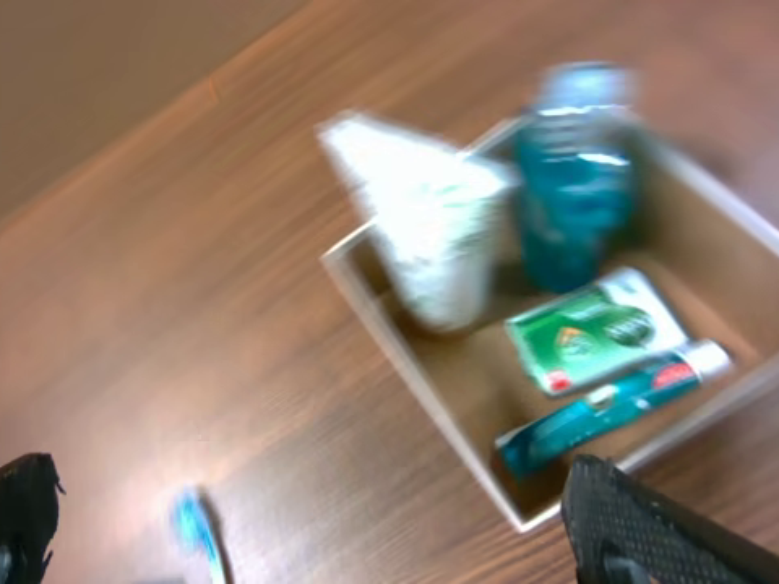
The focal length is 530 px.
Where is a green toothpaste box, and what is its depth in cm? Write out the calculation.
Pixel: (596, 331)
Endpoints: (522, 364), (663, 301)
Apparent span = √((663 - 522)² + (364 - 301)²) = 154 px
Actual span ≈ 9.2 cm
Depth = focal length × actual span / apparent span = 530 × 9.2 / 154 = 31.7 cm
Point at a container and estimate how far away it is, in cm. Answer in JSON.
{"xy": [744, 286], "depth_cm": 29.4}
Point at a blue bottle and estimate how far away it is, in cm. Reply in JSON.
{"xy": [570, 156], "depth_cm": 25.1}
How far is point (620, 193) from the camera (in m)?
0.258
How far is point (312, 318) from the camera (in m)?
0.426
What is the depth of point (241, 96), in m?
0.537
